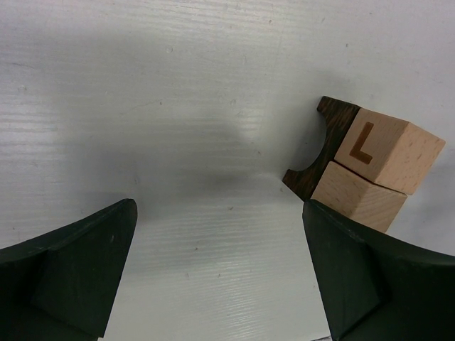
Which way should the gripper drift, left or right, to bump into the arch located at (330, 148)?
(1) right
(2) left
(1) right
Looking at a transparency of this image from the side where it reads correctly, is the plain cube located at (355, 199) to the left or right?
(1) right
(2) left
(1) right
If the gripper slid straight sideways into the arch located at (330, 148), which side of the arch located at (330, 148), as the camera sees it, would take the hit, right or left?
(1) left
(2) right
(1) left
